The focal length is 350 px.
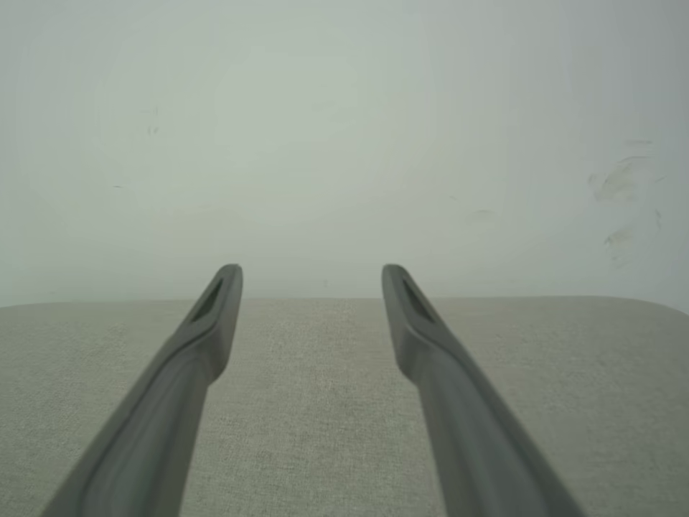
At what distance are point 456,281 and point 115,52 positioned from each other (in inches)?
27.27

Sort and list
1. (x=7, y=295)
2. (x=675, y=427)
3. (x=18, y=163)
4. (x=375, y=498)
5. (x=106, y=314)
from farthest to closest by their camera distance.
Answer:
(x=7, y=295) > (x=18, y=163) > (x=106, y=314) > (x=675, y=427) > (x=375, y=498)

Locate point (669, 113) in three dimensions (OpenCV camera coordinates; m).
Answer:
(0.455, -0.203, 0.508)

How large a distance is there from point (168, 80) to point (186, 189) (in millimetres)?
179

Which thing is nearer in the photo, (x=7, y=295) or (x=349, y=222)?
(x=349, y=222)

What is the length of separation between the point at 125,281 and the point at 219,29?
1.709 ft

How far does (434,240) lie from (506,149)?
174 mm

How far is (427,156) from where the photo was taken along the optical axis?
0.556 m

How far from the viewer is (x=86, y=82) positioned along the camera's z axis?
54.6 centimetres

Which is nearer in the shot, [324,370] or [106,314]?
[324,370]

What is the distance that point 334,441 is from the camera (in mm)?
274

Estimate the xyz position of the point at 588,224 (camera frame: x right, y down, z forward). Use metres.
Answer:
(0.382, -0.054, 0.579)

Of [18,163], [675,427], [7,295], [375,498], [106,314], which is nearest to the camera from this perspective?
[375,498]

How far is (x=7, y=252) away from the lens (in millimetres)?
698

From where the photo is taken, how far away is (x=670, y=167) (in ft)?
1.759

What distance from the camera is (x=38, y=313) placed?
518mm

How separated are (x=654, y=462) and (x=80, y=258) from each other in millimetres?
901

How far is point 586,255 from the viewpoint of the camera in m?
0.598

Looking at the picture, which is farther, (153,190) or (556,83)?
(153,190)

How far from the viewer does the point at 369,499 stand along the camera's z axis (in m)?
0.234

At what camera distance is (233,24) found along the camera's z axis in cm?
50.1

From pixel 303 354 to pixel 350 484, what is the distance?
5.86 inches

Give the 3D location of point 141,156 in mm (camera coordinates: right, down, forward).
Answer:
(-363, -184, 590)
